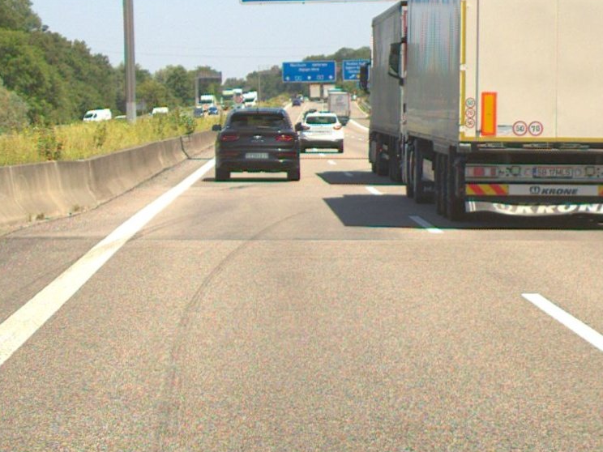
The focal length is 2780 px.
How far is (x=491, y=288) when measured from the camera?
24.3 meters

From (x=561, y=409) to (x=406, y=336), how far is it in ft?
15.4

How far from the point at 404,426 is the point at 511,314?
7.47 metres

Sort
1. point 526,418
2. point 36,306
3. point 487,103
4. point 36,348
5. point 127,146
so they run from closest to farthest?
point 526,418, point 36,348, point 36,306, point 487,103, point 127,146

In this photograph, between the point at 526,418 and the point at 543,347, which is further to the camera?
the point at 543,347

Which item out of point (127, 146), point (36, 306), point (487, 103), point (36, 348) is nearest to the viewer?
point (36, 348)

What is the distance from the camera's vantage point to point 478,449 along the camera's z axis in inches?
509

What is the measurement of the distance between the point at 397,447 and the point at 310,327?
23.0ft

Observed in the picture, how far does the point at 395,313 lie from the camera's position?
21371mm

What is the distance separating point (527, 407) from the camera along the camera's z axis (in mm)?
14699

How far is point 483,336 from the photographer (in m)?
19.3

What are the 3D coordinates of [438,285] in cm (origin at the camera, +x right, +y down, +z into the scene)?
(123, 53, 2495)

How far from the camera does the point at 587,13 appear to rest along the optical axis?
35162 millimetres

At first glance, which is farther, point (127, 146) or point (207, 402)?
point (127, 146)

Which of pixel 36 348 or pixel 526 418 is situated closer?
pixel 526 418

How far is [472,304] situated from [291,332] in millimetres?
3103

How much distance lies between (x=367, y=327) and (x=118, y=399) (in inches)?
208

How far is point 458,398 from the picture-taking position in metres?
15.1

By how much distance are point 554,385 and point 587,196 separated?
1986 centimetres

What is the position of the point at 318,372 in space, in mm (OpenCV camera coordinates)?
(102, 870, 16670)

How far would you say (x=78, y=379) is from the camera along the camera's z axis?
16.2m

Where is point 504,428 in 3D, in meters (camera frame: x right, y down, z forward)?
(0.99, 0.99, 13.64)

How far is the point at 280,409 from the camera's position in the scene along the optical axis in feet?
47.9
